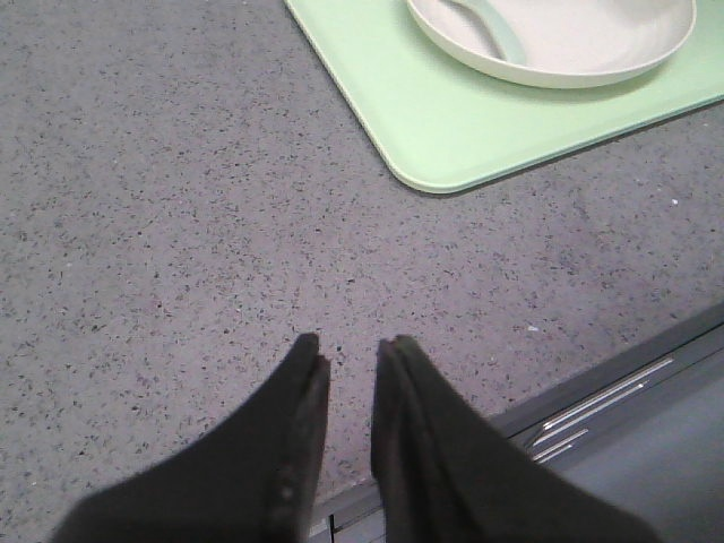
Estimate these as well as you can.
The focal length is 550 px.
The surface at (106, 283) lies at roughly 30.9 centimeters from the camera.
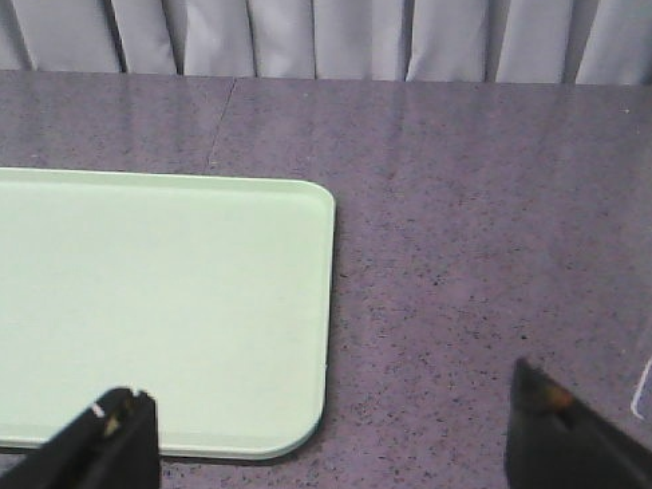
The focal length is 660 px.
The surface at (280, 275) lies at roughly 45.6 centimeters from the camera.
